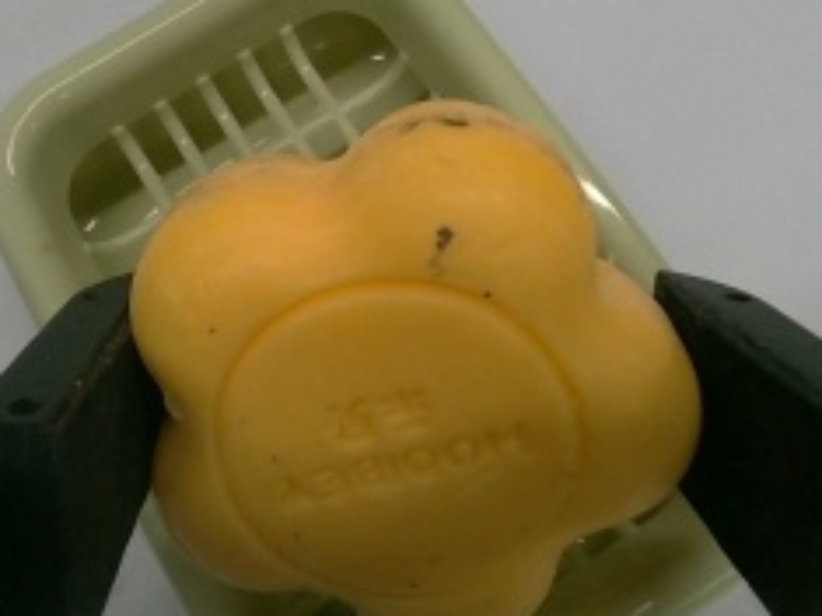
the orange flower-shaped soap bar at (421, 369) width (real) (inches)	2
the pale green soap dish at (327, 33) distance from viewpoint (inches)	5
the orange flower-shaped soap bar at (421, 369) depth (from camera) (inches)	3
